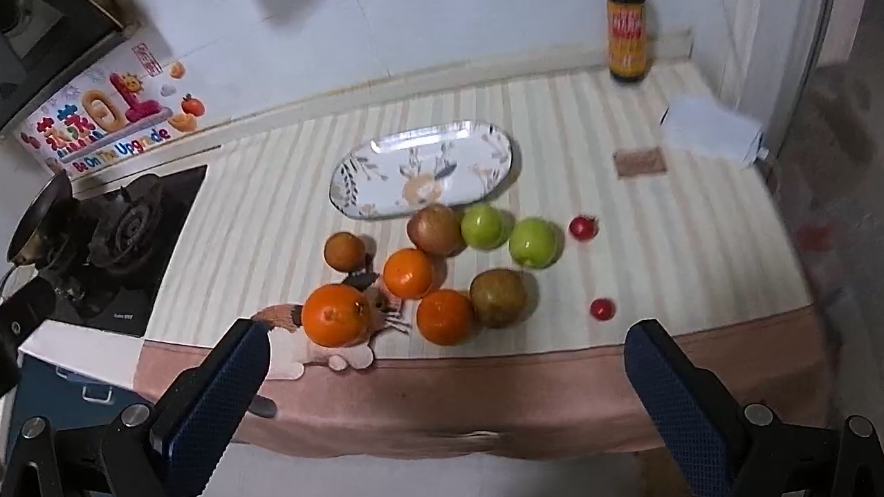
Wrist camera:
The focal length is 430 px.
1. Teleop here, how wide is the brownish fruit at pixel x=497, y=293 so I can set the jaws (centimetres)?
5.7 centimetres.
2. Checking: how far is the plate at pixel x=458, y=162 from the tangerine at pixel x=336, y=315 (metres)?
0.287 metres.
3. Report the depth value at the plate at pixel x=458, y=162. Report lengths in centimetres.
62.1 centimetres.
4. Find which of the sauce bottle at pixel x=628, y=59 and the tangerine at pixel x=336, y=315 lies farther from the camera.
The sauce bottle.
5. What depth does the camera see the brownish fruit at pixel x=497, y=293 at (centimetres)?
43.1 centimetres.
